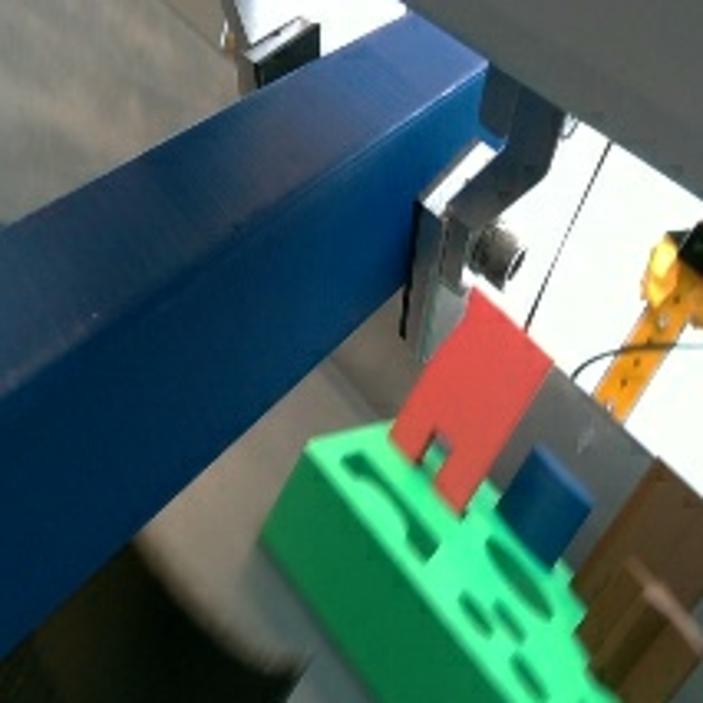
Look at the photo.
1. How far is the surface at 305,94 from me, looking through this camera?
11.3 cm.
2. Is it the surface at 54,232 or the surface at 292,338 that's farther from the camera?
The surface at 292,338.
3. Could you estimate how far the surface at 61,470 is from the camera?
8.0 cm.
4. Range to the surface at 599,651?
30.3 cm.
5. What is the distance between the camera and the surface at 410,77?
11.9 cm.
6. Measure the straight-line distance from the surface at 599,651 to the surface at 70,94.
44.9 cm.
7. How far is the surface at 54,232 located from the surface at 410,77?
8.0 cm.
